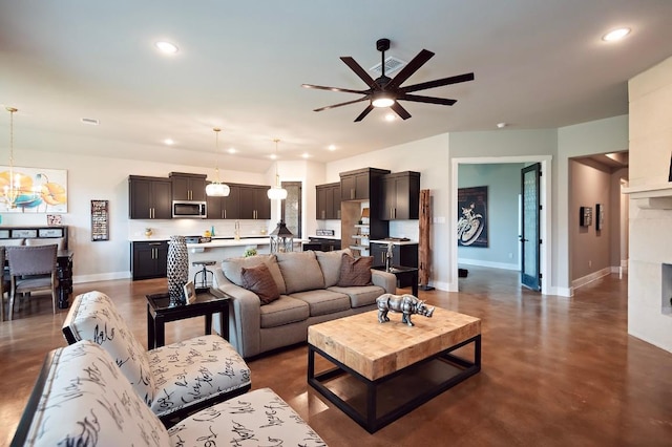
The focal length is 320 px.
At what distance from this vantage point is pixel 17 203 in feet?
20.1

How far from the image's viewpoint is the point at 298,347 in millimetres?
3295

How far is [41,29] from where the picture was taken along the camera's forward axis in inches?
107

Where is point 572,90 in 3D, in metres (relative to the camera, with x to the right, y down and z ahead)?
(2.91, -1.63, 3.92)

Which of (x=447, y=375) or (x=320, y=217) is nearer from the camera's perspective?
(x=447, y=375)

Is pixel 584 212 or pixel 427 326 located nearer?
pixel 427 326

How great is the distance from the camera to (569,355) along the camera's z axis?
3090mm

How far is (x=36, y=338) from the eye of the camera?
3553 mm

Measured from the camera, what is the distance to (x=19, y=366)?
9.46 ft

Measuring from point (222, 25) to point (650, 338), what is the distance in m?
5.23

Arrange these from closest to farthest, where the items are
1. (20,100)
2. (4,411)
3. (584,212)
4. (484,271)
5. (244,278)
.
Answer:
(4,411) < (244,278) < (20,100) < (584,212) < (484,271)

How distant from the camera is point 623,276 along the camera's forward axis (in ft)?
23.8

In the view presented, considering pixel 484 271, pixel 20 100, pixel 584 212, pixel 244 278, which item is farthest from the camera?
pixel 484 271

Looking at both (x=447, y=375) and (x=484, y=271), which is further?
(x=484, y=271)

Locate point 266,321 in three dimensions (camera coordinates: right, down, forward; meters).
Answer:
(-0.67, 0.94, 3.04)

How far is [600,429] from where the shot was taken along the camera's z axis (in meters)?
2.03

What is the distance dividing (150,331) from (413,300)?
2.30 metres

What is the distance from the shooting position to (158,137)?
617 centimetres

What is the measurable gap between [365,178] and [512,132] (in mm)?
2821

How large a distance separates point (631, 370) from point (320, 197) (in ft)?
21.9

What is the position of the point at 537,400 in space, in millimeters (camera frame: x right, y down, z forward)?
(1477, 1300, 2340)

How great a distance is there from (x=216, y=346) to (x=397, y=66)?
10.1ft

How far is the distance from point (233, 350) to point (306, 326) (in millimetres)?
1296
